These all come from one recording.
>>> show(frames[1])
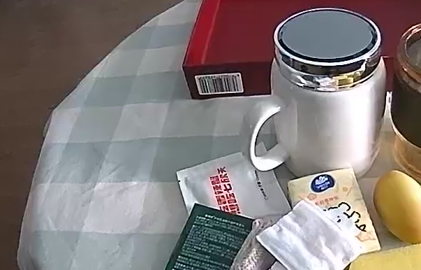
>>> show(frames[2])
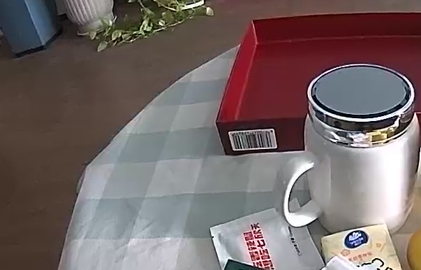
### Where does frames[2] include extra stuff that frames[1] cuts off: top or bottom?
Top

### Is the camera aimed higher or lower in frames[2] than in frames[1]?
Higher

